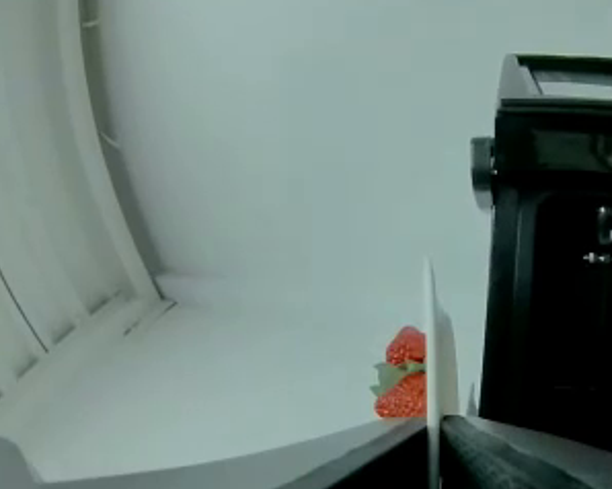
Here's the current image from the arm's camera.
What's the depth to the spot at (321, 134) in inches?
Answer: About 37.6 in
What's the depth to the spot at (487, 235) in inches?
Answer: About 31.4 in
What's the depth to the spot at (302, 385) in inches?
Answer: About 38.4 in
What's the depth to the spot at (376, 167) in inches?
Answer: About 35.6 in
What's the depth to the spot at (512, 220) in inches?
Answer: About 7.8 in
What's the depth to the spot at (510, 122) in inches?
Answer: About 6.1 in
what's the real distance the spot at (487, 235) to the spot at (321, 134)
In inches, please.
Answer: About 23.2 in
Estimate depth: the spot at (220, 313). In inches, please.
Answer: About 59.4 in
